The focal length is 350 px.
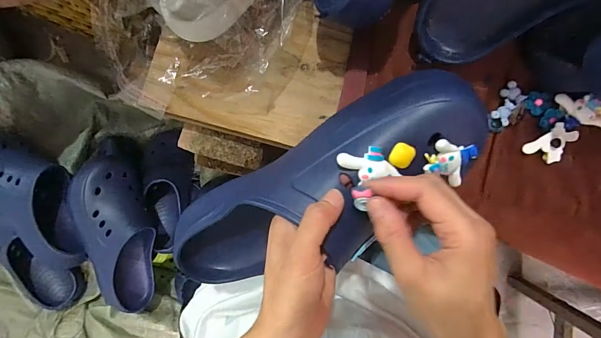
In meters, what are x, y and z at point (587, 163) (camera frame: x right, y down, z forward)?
(0.300, -0.005, 0.363)

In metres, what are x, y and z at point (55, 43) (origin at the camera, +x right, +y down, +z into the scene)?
(-0.770, -0.395, 1.091)

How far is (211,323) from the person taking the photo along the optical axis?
435 mm

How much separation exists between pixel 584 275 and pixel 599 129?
15.6cm

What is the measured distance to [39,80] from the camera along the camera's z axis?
0.769 meters

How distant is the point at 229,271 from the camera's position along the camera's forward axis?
354 millimetres

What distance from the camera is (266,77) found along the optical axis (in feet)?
1.250

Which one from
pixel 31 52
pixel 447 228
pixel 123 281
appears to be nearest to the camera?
pixel 447 228

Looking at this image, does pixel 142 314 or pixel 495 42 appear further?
pixel 142 314

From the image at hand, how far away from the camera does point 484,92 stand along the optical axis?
37.8cm

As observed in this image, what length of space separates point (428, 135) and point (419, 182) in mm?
51

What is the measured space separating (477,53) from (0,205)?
845 mm

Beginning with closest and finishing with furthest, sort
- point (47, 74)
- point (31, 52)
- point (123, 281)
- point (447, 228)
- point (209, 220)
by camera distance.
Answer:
point (447, 228), point (209, 220), point (123, 281), point (47, 74), point (31, 52)

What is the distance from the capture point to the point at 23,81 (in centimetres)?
75.5

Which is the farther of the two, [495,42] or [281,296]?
[495,42]

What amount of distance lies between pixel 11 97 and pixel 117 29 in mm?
530

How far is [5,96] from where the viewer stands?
740mm

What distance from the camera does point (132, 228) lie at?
0.658 metres

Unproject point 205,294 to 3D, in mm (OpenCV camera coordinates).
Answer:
(-136, 178, 493)

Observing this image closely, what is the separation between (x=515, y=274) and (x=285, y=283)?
103.6 cm

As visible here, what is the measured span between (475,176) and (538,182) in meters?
0.067

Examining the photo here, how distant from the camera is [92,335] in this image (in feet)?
2.421

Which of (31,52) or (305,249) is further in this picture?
(31,52)
